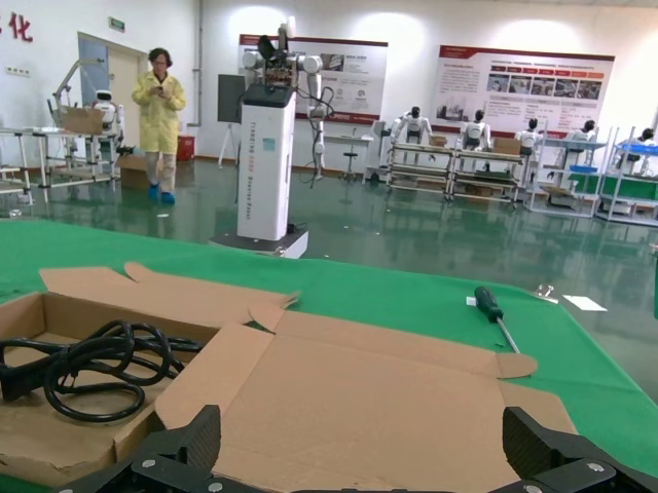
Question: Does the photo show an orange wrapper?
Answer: No

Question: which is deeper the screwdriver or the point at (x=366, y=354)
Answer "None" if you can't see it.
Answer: The screwdriver

